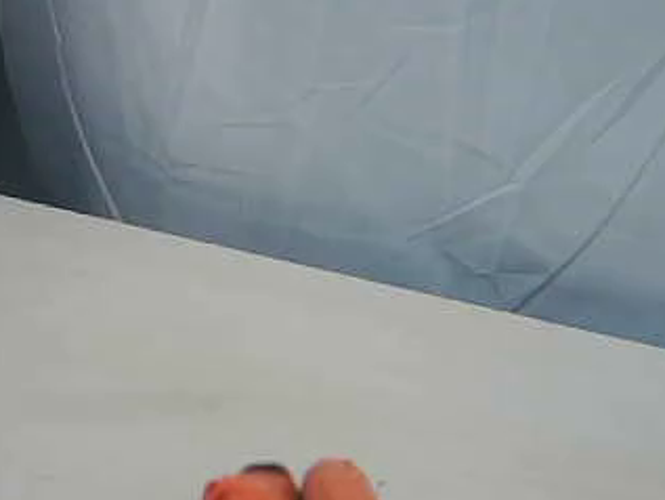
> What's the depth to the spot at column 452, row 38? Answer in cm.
70.0 cm
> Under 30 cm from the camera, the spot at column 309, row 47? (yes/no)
no
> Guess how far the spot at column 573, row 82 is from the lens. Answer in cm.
70.9 cm
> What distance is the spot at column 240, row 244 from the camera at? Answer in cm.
76.2 cm
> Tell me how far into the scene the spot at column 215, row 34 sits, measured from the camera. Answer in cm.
70.3 cm
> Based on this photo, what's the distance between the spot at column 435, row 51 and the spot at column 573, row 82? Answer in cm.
9.6 cm
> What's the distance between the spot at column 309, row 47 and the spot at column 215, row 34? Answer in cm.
6.5 cm
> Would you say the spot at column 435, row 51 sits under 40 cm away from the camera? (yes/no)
no
